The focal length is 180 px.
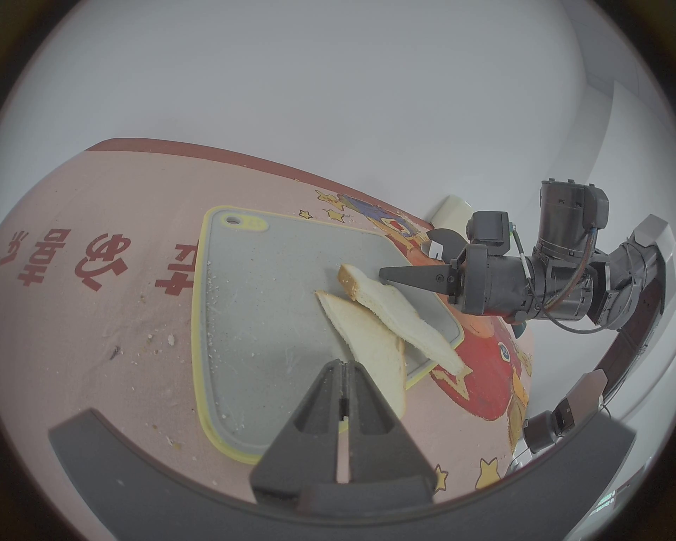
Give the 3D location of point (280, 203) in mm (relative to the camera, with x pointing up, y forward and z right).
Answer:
(91, 232, -80)

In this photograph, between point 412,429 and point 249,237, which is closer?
point 412,429

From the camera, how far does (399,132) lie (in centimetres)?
41.6

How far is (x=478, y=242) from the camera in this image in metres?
0.143

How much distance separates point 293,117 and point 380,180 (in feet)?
0.980

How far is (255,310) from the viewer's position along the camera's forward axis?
0.105m

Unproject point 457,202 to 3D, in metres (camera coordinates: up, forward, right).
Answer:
(0.250, 0.581, 0.435)

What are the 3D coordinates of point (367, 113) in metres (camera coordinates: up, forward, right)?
(0.383, 0.359, 0.069)

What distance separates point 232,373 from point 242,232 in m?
0.118

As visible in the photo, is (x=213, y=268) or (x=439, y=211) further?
(x=439, y=211)

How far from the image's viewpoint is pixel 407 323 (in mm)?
112

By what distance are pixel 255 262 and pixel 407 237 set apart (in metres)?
0.337

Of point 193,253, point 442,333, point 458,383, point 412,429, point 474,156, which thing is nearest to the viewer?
point 412,429

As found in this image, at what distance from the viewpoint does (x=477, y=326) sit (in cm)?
23.7

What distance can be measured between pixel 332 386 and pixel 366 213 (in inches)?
13.83

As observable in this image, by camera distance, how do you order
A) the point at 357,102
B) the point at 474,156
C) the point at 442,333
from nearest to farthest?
the point at 442,333 → the point at 357,102 → the point at 474,156

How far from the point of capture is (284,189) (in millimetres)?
276

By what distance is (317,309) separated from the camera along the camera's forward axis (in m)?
0.129

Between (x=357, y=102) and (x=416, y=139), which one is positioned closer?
(x=357, y=102)

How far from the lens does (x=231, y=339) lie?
0.086 m

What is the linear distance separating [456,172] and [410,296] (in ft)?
2.182

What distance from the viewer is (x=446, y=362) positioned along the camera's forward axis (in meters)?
0.098

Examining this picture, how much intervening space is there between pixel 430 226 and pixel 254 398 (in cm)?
74.5
